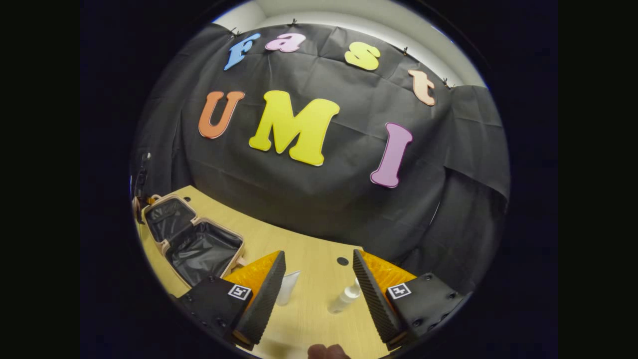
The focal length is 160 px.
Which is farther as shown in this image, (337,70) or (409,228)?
(409,228)

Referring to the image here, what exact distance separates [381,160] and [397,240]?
0.505 meters

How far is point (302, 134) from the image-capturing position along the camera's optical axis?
652 millimetres

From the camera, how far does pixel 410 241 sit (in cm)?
79.9

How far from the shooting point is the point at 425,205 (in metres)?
0.716

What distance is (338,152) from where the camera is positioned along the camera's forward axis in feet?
2.180

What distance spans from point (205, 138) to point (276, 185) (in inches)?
19.61

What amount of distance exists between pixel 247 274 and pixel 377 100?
2.555 feet

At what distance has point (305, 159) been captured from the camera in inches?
27.10

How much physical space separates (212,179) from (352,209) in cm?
74.7

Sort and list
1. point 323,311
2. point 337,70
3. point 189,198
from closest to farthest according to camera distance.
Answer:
point 323,311, point 337,70, point 189,198

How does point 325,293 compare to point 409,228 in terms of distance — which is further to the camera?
point 409,228

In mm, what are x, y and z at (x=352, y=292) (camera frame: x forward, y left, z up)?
(313, -82, -261)

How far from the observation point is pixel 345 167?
0.677 m

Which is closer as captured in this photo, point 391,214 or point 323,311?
point 323,311

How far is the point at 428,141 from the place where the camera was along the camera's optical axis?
2.056 feet

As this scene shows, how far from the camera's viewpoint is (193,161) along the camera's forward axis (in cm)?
71.3

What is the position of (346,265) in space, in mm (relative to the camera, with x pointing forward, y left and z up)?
(629, -123, -338)

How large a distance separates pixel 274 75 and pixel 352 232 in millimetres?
969

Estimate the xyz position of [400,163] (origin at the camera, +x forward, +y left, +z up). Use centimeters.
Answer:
(66.5, -37.9, 15.8)

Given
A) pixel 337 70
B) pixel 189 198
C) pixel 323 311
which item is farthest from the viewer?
pixel 189 198

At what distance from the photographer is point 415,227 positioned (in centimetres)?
76.6

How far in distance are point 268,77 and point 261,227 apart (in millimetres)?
833
